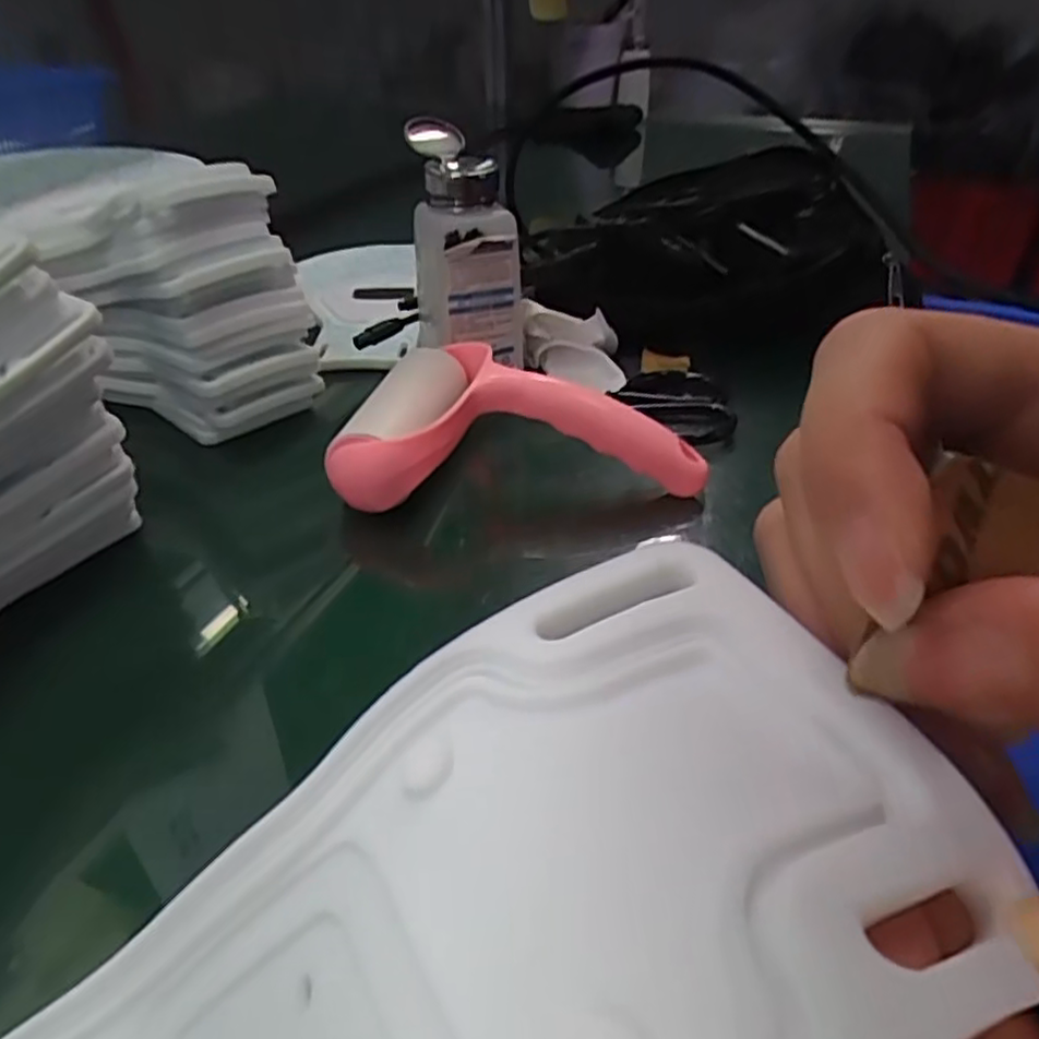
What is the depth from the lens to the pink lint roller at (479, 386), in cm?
37.8
